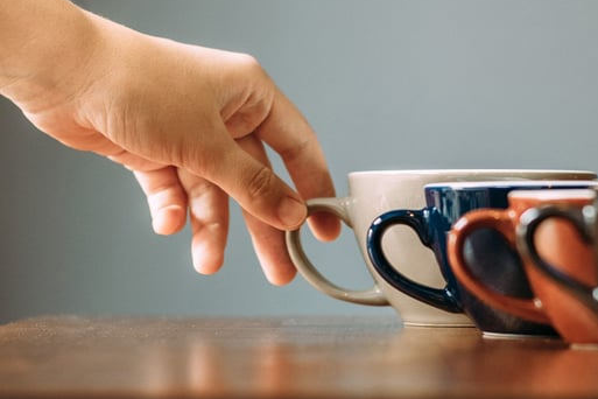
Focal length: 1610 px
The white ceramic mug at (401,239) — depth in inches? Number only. 29.1
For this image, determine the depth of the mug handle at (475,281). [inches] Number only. 25.5
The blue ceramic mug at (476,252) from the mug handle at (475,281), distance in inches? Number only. 0.7
